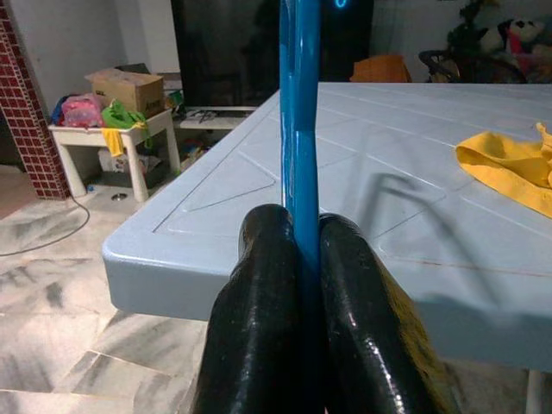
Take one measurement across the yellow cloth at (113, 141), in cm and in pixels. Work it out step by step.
Physical size ~ 13.8 cm
Endpoints: (109, 129), (119, 155)
Apparent size = sqrt((119 - 109)**2 + (155 - 129)**2) = 28 px
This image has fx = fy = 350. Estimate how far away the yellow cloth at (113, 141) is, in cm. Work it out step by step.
Depth = focal length * physical size / apparent size = 350 * 13.8 / 28 = 172.5 cm
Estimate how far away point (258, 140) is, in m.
0.433
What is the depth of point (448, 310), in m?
0.175
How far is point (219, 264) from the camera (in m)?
0.203
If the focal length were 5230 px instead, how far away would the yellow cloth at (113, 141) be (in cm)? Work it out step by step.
Depth = focal length * physical size / apparent size = 5230 * 13.8 / 28 = 2577.6 cm
